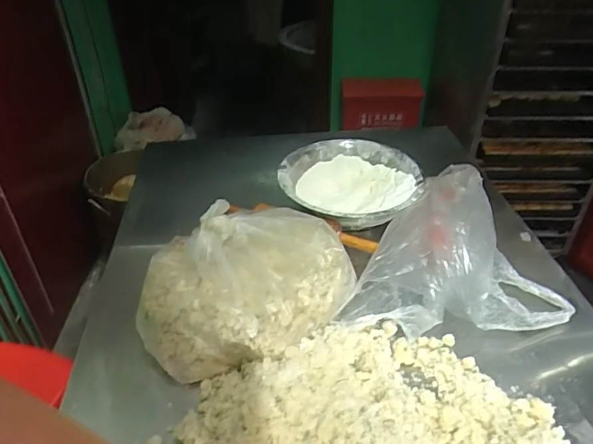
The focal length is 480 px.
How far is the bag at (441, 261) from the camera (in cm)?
81.3
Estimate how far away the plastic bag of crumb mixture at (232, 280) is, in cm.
70.1
